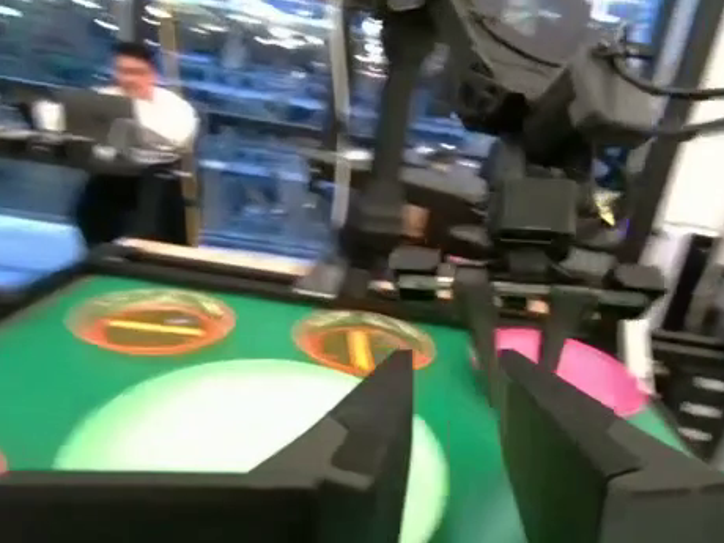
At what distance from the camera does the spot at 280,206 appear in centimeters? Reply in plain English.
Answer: About 334.0 cm from the camera.
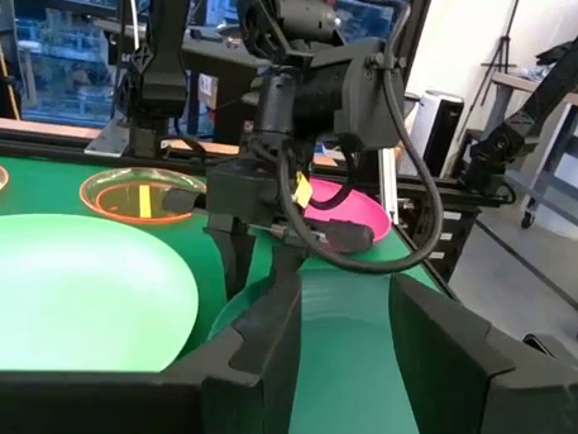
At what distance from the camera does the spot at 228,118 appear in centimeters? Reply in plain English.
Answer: About 98.3 cm from the camera.
